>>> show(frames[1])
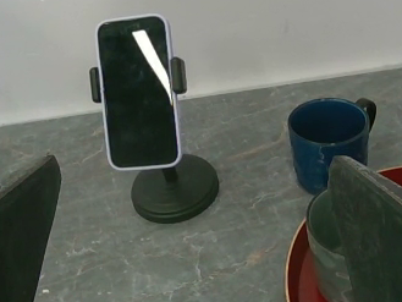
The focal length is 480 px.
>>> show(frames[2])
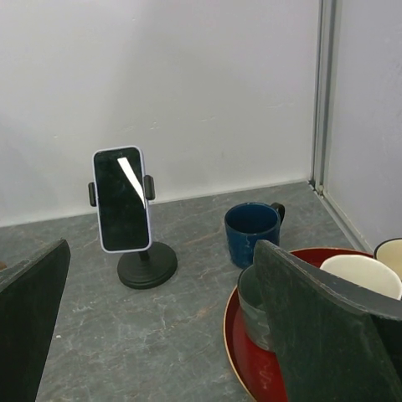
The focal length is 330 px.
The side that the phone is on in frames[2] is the left.
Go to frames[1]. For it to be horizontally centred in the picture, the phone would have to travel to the right.
